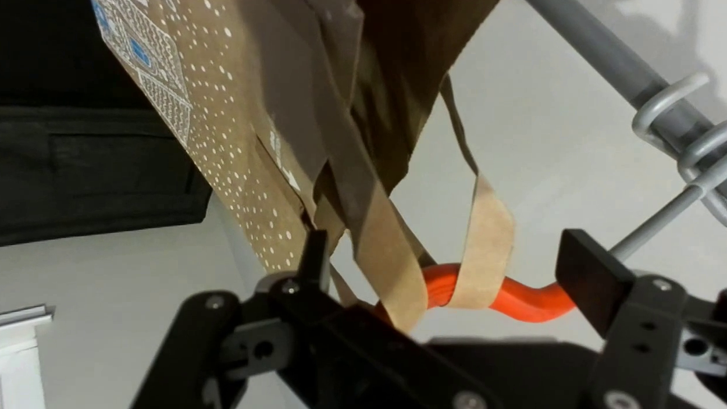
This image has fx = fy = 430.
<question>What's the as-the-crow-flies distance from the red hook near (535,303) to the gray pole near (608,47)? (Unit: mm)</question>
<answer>274 millimetres</answer>
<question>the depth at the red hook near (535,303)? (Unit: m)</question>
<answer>0.193 metres</answer>
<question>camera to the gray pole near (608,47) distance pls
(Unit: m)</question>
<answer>0.358 metres</answer>
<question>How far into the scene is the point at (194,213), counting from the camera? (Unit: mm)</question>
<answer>1341 millimetres</answer>
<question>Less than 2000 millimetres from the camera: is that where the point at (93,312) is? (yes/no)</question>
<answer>yes</answer>
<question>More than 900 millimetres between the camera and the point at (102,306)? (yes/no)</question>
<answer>yes</answer>
